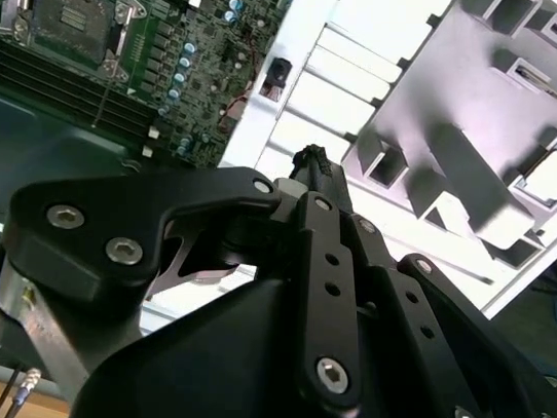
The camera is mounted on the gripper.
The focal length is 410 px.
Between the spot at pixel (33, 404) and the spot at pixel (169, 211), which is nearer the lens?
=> The spot at pixel (169, 211) sits closer.
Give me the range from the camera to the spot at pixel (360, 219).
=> Somewhere near 13.1cm.
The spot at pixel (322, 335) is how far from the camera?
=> About 7.2cm from the camera.
